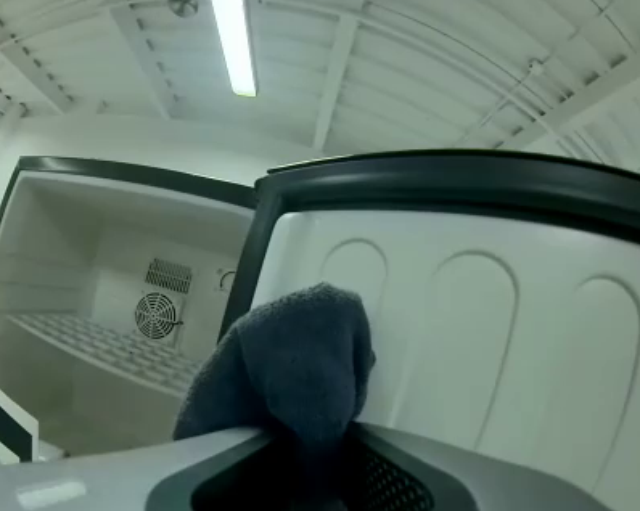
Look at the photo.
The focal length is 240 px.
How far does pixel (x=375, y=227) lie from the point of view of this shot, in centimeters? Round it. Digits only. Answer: 13
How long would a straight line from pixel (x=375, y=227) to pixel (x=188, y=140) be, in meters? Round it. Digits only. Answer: 2.98
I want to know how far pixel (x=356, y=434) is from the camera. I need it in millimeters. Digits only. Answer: 76
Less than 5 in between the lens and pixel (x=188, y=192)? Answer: No
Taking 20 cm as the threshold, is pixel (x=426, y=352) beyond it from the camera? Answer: No
